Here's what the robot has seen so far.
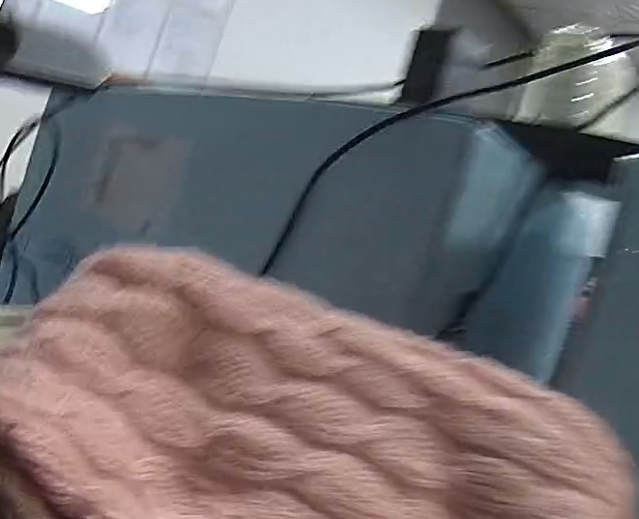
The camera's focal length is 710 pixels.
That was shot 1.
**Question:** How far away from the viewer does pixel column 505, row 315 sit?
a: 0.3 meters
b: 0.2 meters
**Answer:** a: 0.3 meters

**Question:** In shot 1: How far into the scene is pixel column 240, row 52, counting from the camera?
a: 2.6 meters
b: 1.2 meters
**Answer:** a: 2.6 meters

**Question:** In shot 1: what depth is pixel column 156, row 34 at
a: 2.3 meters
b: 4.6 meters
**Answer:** a: 2.3 meters

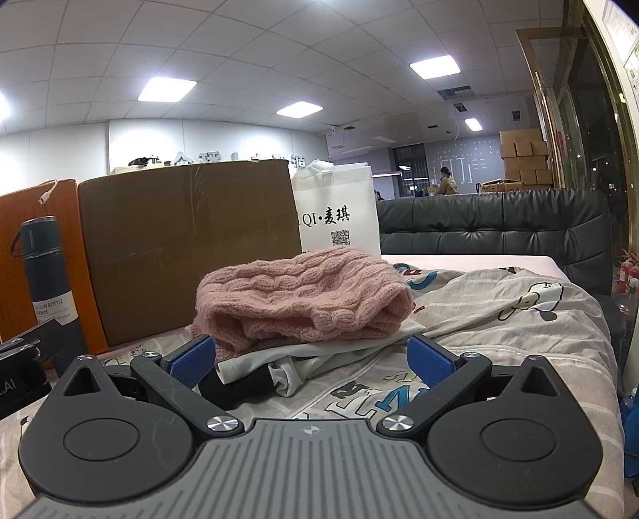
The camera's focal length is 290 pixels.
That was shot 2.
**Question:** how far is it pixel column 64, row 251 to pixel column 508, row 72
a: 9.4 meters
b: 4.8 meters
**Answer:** b: 4.8 meters

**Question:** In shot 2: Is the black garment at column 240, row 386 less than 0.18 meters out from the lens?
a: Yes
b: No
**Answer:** b: No

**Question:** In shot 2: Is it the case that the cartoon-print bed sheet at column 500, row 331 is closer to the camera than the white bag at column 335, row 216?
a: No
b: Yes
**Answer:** b: Yes

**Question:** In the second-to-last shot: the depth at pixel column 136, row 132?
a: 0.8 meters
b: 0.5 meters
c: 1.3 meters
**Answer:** b: 0.5 meters

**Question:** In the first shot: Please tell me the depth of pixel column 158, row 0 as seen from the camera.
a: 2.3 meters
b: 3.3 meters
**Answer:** a: 2.3 meters

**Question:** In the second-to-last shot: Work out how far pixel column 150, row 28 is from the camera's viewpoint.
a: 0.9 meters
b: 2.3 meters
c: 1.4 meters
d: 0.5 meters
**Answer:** b: 2.3 meters

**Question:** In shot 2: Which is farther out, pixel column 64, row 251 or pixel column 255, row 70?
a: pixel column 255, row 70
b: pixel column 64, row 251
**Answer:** a: pixel column 255, row 70

